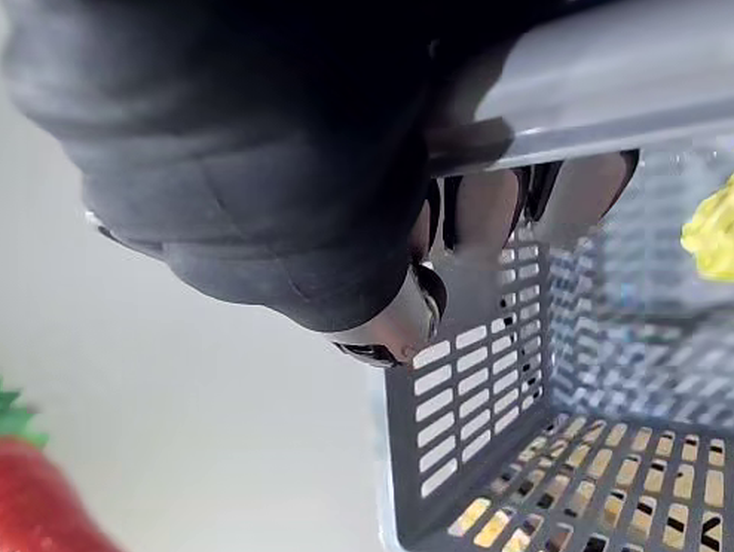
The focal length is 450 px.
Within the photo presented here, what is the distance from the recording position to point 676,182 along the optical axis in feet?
0.878

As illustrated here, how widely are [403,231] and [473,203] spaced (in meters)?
0.021

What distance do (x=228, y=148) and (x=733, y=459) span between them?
1.065 feet

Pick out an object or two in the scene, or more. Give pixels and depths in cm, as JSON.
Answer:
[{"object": "black ribbed cover", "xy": [231, 133], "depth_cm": 5.2}]

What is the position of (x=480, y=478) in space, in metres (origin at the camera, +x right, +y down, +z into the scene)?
(0.073, 0.130, 0.275)

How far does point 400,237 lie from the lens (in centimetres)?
7.5

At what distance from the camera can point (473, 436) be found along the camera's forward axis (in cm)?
27.5

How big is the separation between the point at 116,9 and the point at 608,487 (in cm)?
30.3

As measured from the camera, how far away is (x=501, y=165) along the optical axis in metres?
0.076

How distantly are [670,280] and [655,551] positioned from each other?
0.163 metres

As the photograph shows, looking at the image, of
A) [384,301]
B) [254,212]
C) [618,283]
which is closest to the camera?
[254,212]

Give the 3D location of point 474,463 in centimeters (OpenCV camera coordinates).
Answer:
(6.8, 11.9, 27.3)

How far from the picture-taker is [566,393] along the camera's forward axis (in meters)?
0.328

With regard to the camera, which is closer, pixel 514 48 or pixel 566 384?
pixel 514 48

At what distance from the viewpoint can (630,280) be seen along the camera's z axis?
29.7 centimetres

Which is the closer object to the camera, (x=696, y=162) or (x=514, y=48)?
(x=514, y=48)

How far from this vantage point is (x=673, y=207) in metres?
0.271

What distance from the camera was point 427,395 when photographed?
0.238 metres
